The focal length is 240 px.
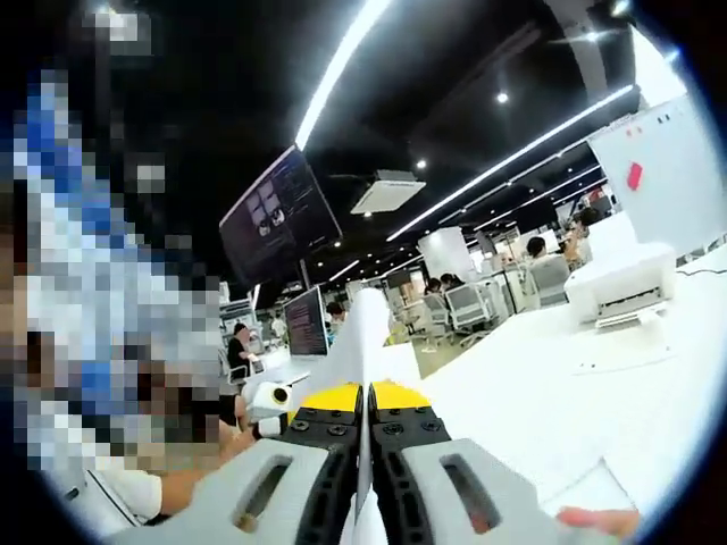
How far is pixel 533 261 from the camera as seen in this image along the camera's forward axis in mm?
1923

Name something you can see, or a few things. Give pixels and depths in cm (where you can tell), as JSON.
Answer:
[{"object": "white printer", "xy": [625, 290]}, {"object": "whiteboard", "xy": [670, 170]}, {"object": "dark monitor", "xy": [272, 215], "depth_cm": 79.6}, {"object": "table", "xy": [534, 386], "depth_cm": 37.1}, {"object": "papers", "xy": [358, 336]}]

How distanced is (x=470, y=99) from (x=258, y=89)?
2286 millimetres

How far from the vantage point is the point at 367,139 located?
250.4 cm

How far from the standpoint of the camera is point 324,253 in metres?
5.116

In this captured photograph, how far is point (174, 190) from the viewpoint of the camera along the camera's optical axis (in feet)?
6.634

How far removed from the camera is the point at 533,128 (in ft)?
8.388

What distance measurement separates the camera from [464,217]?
217.95 inches

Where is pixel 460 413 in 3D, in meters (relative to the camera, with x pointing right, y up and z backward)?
(0.202, -0.290, -0.412)

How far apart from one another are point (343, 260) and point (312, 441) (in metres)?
5.368

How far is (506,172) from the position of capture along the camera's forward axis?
158.25 inches

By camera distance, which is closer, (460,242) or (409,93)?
(409,93)

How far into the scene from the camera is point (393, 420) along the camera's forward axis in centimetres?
7.7

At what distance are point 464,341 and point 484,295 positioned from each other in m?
0.763

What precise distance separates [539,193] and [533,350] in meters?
6.526

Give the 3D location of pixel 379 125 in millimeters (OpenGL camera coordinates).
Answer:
(178, 1698, -2315)

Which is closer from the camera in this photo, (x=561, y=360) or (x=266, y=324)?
(x=561, y=360)

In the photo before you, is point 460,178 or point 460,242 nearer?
point 460,178
